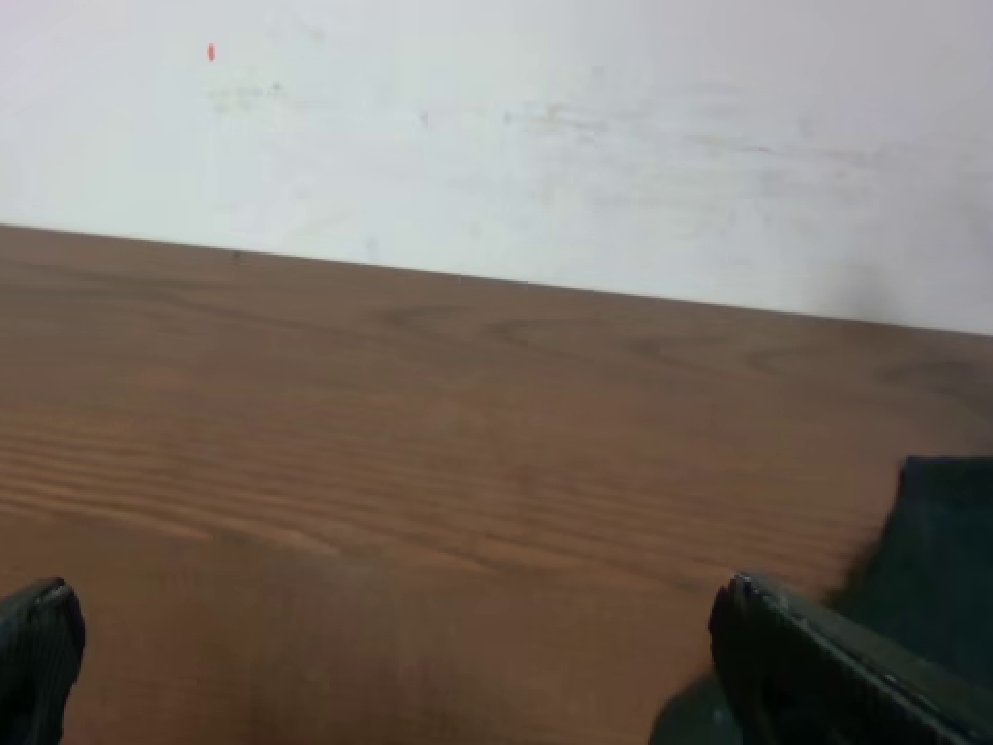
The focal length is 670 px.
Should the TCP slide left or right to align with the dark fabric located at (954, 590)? right
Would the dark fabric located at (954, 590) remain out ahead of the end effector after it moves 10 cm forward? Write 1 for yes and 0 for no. 1
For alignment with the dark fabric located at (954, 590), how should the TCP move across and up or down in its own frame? right: 27.9 cm / down: 17.2 cm
